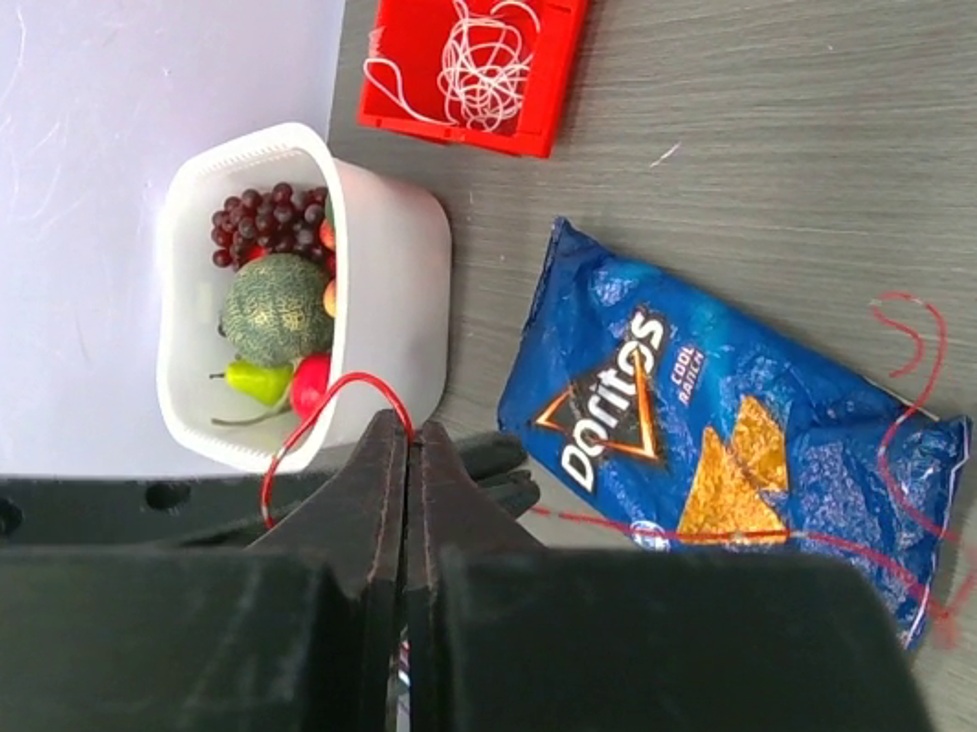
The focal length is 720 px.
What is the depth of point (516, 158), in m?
0.590
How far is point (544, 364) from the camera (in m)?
0.506
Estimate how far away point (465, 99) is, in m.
0.578
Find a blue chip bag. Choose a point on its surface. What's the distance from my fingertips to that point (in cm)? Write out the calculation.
Where the fingertips would meet: at (407, 435), depth: about 14.9 cm
Blue chip bag: at (695, 422), depth: about 44.6 cm
Ahead = object depth - fingertip depth = 44.6 - 14.9 = 29.7 cm
Right of the fingertips: about 17.3 cm
Down from the fingertips: about 2.9 cm
Distance = sqrt(ahead^2 + right^2 + down^2) = sqrt(29.7^2 + 17.3^2 + 2.9^2) = 34.5 cm
